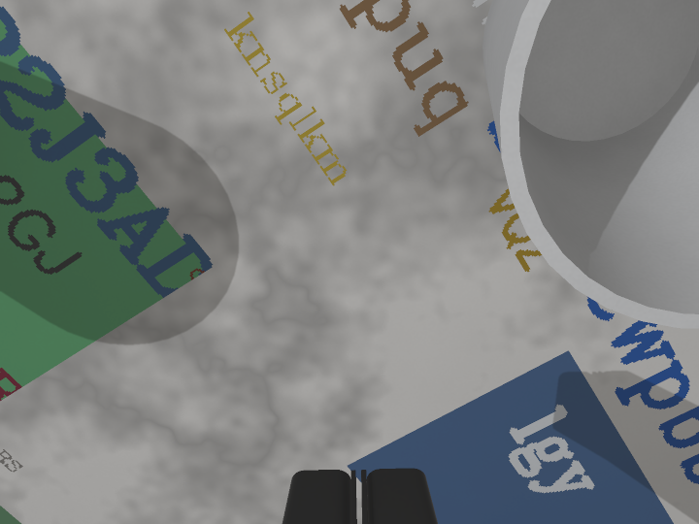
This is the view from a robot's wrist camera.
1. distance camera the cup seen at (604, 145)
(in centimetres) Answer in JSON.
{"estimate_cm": 18.0}
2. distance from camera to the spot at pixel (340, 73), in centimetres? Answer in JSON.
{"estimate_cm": 17.8}
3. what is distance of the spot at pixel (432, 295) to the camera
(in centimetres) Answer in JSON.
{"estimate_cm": 20.7}
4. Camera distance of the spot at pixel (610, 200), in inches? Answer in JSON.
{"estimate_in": 6.1}
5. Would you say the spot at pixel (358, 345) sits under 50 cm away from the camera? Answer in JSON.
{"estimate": true}
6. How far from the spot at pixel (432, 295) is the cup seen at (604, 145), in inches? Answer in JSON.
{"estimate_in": 2.6}
